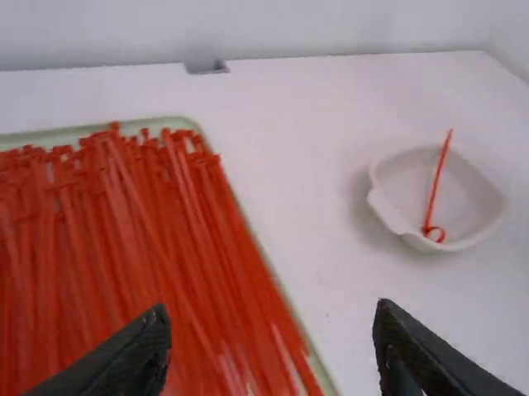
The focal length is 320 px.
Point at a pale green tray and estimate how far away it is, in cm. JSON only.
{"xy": [61, 136], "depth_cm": 34.0}
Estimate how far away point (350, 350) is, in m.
0.287
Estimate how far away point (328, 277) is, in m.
0.325
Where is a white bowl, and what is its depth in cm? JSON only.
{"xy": [471, 204], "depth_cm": 44.2}
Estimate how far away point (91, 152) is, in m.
0.335
